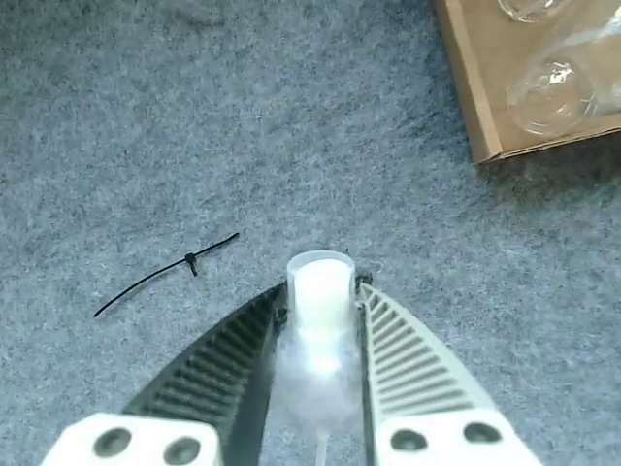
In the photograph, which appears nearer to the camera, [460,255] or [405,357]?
[405,357]

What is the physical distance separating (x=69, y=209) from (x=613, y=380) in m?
0.328

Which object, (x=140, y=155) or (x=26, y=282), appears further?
(x=26, y=282)

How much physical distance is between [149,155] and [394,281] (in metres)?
0.163

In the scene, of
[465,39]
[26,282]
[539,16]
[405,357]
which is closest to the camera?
[405,357]

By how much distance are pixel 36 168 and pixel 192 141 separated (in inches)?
4.30

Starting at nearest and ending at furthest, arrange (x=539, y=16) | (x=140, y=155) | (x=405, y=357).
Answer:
1. (x=405, y=357)
2. (x=539, y=16)
3. (x=140, y=155)

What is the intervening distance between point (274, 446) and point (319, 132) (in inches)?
7.44

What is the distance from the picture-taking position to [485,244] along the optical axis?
9.14 inches

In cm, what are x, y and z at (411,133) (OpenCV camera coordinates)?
(5.4, -5.3, 23.4)

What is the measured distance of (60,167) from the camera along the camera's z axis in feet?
0.913

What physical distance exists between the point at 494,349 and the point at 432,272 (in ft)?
0.172

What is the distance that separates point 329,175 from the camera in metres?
0.245

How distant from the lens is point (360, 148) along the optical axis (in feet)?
0.787

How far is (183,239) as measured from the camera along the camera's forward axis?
0.875 feet

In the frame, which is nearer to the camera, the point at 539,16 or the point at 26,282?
the point at 539,16

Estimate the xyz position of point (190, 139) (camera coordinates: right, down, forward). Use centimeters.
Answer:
(-7.0, -5.5, 25.9)

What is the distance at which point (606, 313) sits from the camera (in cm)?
22.4

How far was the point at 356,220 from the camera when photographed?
0.800 ft

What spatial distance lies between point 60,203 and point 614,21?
1.066 ft

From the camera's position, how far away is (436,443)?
0.237ft

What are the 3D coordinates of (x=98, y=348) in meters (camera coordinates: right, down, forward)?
(-0.137, 0.075, 0.286)

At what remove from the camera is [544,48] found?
0.216 meters
